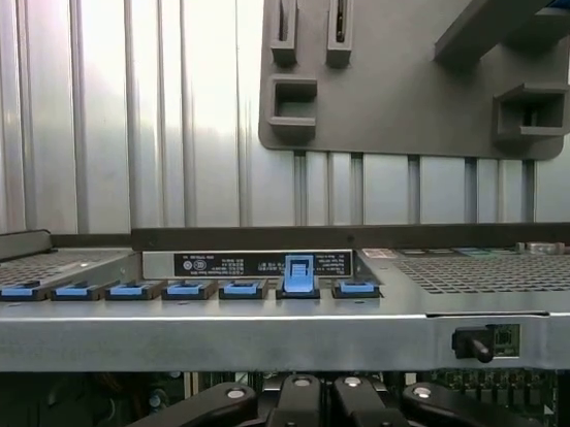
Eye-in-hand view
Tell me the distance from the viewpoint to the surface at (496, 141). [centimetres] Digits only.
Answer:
27.1
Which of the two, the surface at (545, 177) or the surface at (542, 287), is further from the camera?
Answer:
surface at (545, 177)
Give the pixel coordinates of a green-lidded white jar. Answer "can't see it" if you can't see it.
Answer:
can't see it
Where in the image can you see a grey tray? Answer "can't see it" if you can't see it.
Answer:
(411, 76)
